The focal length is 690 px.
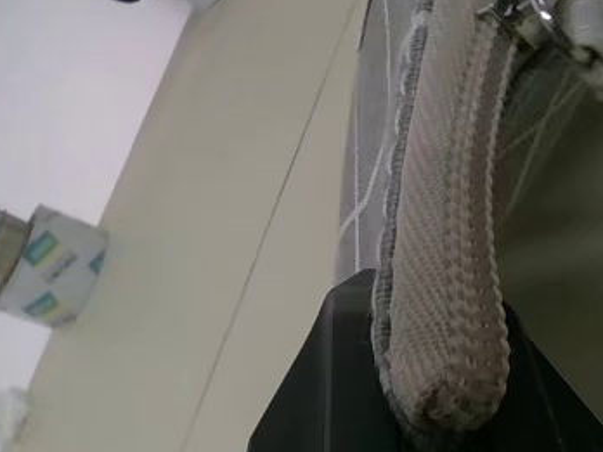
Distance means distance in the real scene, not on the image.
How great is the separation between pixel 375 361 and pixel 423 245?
0.01 m

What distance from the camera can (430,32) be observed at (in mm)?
70

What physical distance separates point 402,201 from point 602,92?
25 millimetres

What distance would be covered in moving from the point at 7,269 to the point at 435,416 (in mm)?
519

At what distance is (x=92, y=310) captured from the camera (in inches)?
19.84

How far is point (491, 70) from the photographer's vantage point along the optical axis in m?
0.07

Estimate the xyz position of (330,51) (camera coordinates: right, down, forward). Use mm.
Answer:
(13, -80, 314)

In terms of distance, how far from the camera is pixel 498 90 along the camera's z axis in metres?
0.07

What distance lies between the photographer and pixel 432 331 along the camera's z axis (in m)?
0.06

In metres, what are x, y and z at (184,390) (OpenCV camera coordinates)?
(-0.051, 0.073, 0.305)

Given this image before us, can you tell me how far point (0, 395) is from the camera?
21.64 inches

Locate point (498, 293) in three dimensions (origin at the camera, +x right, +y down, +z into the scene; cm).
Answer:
(1.8, 0.6, 6.3)

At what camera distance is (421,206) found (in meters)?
0.06

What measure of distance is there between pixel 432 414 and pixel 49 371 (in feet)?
1.75

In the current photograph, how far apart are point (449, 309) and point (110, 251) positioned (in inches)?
19.83

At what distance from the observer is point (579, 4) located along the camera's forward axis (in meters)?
0.07

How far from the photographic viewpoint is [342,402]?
6.2 centimetres

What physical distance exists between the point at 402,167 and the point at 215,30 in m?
0.50
